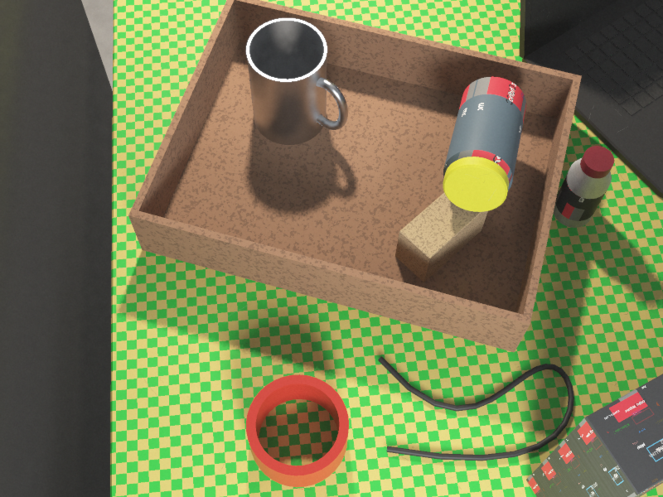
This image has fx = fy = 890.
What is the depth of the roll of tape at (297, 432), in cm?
80.3
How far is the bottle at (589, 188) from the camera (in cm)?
89.0
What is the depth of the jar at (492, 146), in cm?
87.7
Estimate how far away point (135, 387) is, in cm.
86.8
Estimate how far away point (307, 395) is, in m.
0.85
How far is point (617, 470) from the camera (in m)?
0.63
